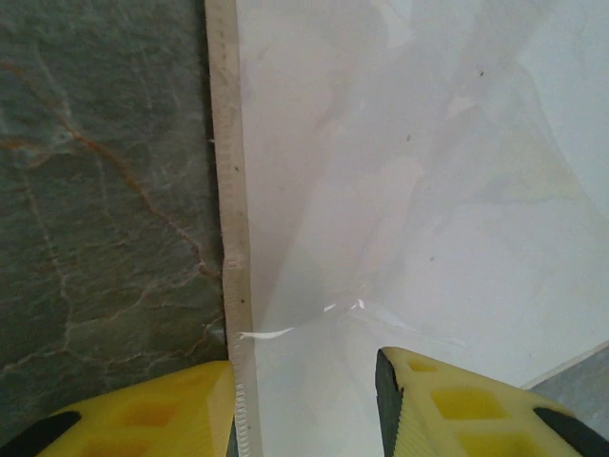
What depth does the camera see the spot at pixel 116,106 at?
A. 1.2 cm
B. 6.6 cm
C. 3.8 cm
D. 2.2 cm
B
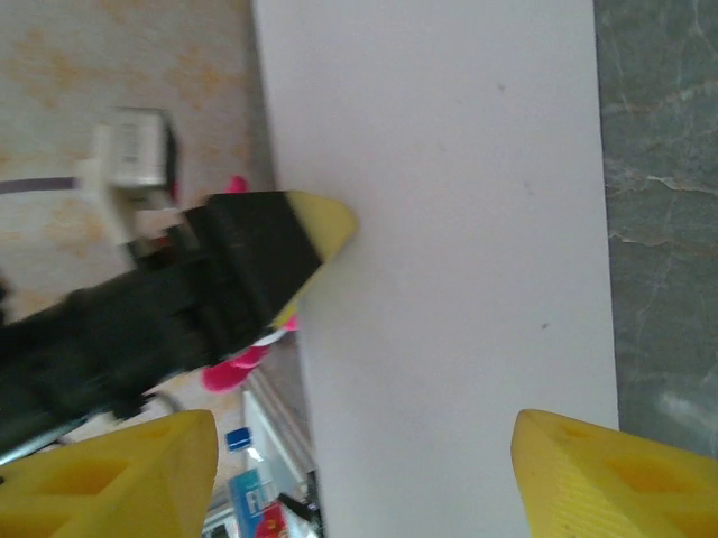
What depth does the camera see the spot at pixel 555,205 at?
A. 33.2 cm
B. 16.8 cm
B
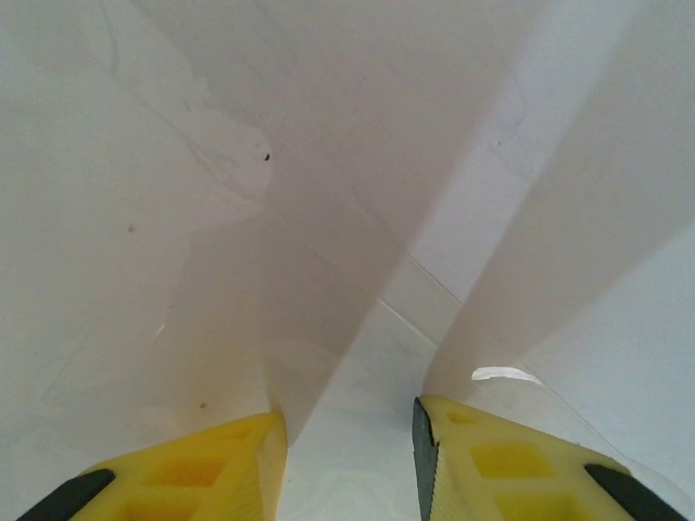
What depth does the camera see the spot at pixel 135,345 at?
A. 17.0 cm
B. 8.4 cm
B
